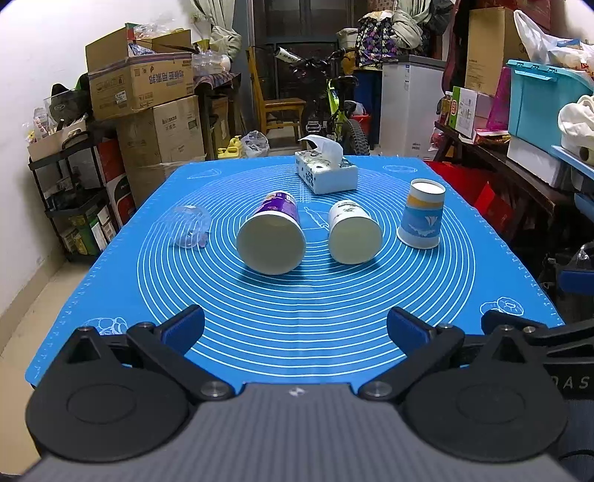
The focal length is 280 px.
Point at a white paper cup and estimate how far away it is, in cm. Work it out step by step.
Position in the image: (271, 240)
Opposite edges: (251, 216), (302, 257)
Span in the image = √((302 - 251)² + (257 - 216)²) = 65 px
Physical span ≈ 7.6 cm
Depth = focal length · physical span / span in the image = 280 · 7.6 / 65 = 32.7 cm
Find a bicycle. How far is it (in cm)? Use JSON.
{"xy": [320, 84], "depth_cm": 147.2}
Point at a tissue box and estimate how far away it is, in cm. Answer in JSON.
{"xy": [325, 180], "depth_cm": 49.8}
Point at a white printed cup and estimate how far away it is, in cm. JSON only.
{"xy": [419, 228], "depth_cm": 35.6}
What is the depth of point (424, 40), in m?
1.560
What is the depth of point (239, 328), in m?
0.269
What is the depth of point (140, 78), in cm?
78.3
